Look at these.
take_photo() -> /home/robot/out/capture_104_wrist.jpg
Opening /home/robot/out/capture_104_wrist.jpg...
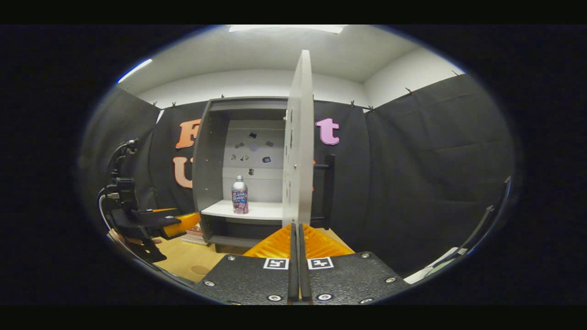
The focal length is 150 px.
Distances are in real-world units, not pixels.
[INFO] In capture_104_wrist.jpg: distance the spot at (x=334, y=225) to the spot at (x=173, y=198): 142 cm.
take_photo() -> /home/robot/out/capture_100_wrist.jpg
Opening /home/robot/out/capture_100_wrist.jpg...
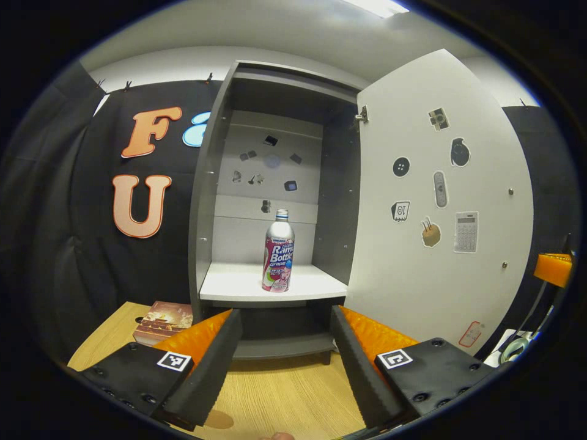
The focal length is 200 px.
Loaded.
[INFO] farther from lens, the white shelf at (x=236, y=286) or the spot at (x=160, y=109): The spot at (x=160, y=109).
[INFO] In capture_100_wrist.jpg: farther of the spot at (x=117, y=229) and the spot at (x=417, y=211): The spot at (x=117, y=229).
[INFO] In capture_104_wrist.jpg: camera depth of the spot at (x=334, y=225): 112 cm.
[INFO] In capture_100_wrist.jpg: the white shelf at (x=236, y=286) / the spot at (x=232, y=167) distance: 44 cm.
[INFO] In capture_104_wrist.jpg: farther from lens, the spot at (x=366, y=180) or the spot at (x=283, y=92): The spot at (x=283, y=92).
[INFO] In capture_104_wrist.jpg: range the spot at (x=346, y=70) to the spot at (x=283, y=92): 131 cm.
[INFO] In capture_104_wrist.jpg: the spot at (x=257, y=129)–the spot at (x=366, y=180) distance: 103 cm.
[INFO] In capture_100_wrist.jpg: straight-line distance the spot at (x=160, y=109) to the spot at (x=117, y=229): 69 cm.
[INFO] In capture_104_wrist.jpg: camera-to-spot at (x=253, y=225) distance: 87 cm.
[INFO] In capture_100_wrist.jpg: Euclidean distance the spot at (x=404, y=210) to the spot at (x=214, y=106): 43 cm.
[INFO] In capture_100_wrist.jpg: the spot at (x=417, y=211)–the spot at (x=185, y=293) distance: 90 cm.
